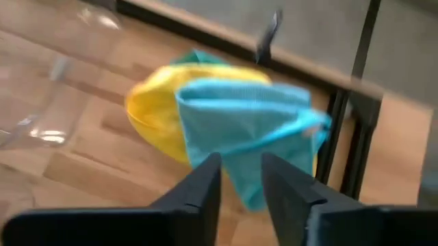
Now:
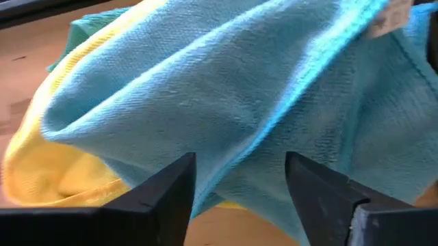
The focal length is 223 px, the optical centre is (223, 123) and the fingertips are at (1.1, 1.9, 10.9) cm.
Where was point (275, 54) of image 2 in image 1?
[274, 121]
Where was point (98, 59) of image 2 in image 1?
[217, 85]
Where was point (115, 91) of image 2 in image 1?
[215, 98]
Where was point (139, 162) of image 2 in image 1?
[199, 128]
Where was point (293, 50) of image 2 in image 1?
[279, 123]
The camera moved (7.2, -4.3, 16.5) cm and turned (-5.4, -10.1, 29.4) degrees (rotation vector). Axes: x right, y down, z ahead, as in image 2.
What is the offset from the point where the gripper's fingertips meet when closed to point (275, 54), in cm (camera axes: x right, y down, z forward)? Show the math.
Match in image 1: (274, 121)
Lens distortion: small
Without the rotation = (274, 121) rotated by (5.4, 10.1, -29.4) degrees = (303, 63)
Shift in x = 303 − 275 = 28 px
Pixels from centre = 303 − 223 = 80 px
Depth = (focal length × move right − pixels from centre × move ahead) / shift = (223 × 7.2 − 80 × 16.5) / 28 = (1605.6 − 1320) / 28 = 285.6 / 28 = 10.2 cm
Right of the camera = (x − centre x) × depth / focal length = (275 − 223) × 10.2 / 223 = 2.4 cm
Down from the camera = (y − centre y) × depth / focal length = (54 − 123) × 10.2 / 223 = -3.2 cm
From the fingertips = (right, down, depth) − fingertips = (2.4, -3.2, 10.2) − (1.1, 1.9, 10.9) = (1.3, -5.1, -0.7) cm
Between the fingers? no
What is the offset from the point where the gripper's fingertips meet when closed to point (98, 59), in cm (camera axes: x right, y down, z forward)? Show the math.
Match in image 1: (217, 85)
Lens distortion: small
Without the rotation = (217, 85) rotated by (5.4, 10.1, -29.4) degrees = (231, 62)
Shift in x = 231 − 98 = 133 px
Pixels from centre = 231 − 223 = 8 px
Depth = (focal length × move right − pixels from centre × move ahead) / shift = (223 × 7.2 − 8 × 16.5) / 133 = (1605.6 − 132) / 133 = 1473.6 / 133 = 11.1 cm
Right of the camera = (x − centre x) × depth / focal length = (98 − 223) × 11.1 / 223 = -6.2 cm
Down from the camera = (y − centre y) × depth / focal length = (59 − 123) × 11.1 / 223 = -3.2 cm
From the fingertips = (right, down, depth) − fingertips = (-6.2, -3.2, 11.1) − (1.1, 1.9, 10.9) = (-7.3, -5.1, 0.2) cm
Between the fingers? no
